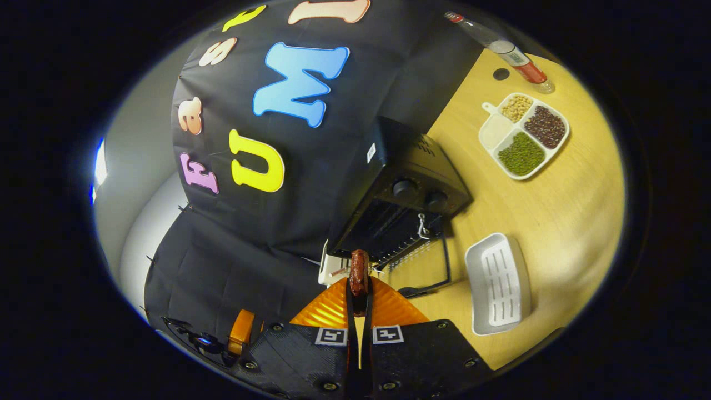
Which has the lower depth value, the spot at pixel [405, 101] or the spot at pixel [475, 190]?
the spot at pixel [475, 190]
Report the depth value at the spot at pixel [395, 173]. Give it in m.
0.235 metres
Estimate the distance between the camera and the spot at pixel [301, 143]. Give it in m.
0.581 metres
